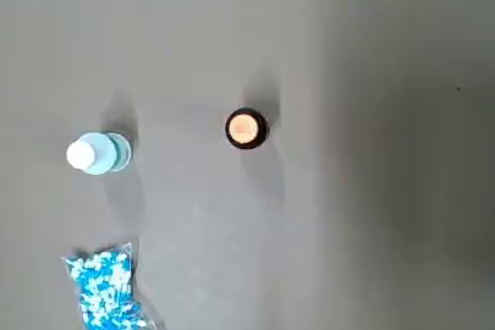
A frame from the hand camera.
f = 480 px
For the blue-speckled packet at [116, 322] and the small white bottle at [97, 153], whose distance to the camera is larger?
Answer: The blue-speckled packet
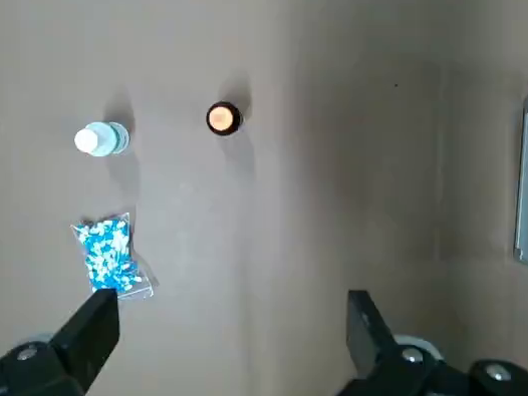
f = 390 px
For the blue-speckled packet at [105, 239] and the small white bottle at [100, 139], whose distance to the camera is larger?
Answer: The blue-speckled packet
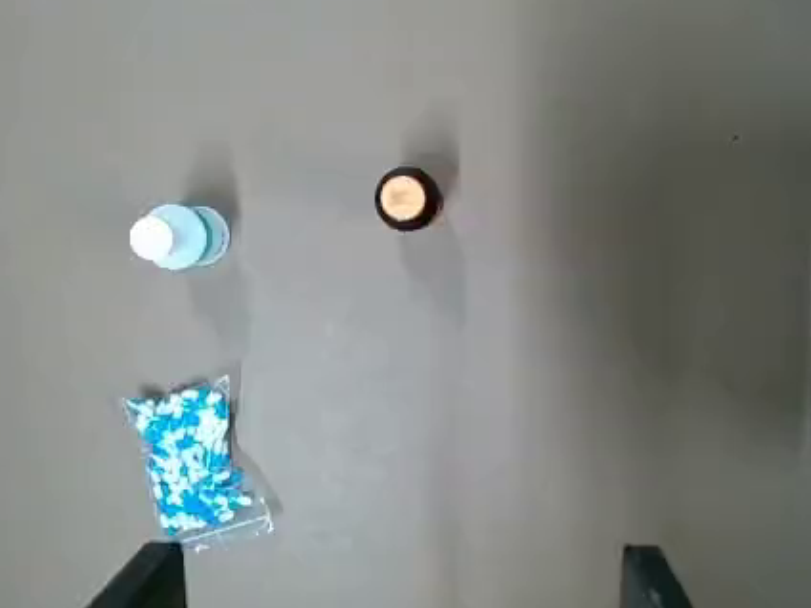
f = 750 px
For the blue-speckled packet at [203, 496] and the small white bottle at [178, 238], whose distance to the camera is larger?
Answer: The blue-speckled packet
